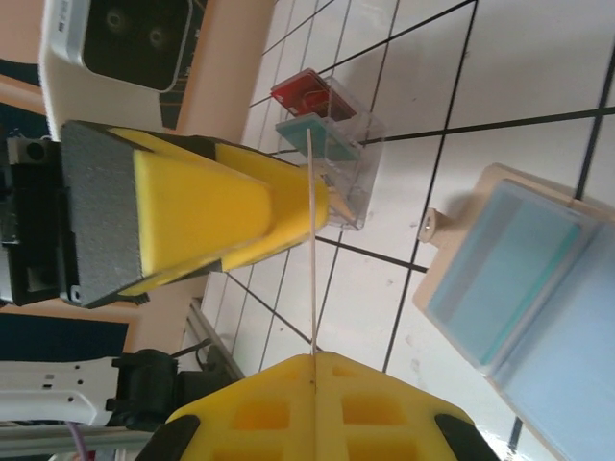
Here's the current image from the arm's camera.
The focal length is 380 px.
**Tell me: the spot at <549, 414> or the spot at <36, 380>, which is nearer the camera?**
I'd say the spot at <549, 414>.

**camera to the spot at <140, 17> distance pls**
Somewhere near 148mm.

**How do the spot at <504, 332> and the spot at <299, 250> compare, which is closer to the camera?**
Pretty sure it's the spot at <504, 332>.

**How far is the spot at <140, 17> away from the spot at <416, 282>?**
Roughly 221mm.

**How much farther from the camera is the spot at <416, 282> than the spot at <116, 88>?**
The spot at <416, 282> is 114mm farther back.

**What is the direct line distance between the spot at <299, 250> and the spot at <549, 414>?**
I'd say 290mm.

